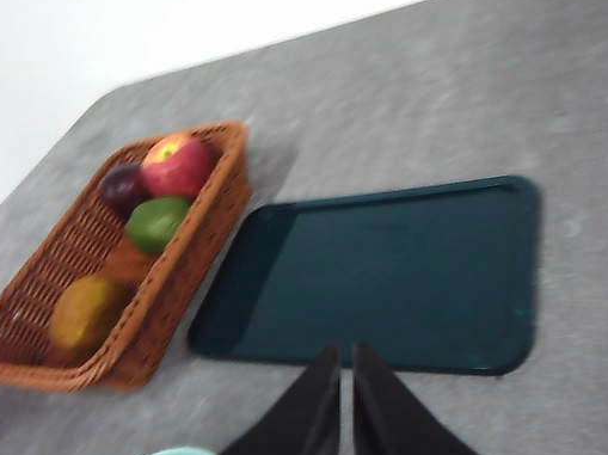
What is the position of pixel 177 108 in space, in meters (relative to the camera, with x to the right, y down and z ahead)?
(-0.183, -0.173, 0.801)

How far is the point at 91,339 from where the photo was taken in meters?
0.447

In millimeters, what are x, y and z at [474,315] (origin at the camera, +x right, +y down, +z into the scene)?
(108, 56, 333)

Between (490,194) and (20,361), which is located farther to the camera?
(20,361)

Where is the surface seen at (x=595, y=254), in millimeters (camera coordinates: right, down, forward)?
(183, 17, 327)

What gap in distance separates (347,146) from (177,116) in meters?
0.338

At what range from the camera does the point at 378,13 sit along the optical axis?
2.346ft

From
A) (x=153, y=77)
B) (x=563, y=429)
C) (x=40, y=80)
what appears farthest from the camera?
(x=40, y=80)

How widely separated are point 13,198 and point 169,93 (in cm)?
27.6

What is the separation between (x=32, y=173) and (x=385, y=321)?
2.369 feet

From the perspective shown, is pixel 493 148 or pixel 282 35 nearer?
pixel 493 148

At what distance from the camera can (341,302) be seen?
393mm

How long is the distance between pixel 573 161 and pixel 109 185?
424mm

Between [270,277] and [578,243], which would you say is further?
[270,277]

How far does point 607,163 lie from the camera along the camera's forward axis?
0.371 metres

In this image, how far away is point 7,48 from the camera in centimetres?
99.6

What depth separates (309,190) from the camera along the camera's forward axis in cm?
51.3

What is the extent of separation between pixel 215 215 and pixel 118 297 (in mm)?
107

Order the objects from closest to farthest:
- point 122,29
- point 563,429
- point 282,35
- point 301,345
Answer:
1. point 563,429
2. point 301,345
3. point 282,35
4. point 122,29

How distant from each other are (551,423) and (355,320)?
143 millimetres

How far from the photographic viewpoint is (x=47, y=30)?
935 mm

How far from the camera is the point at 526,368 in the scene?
0.300 meters

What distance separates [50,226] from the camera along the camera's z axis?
714 millimetres
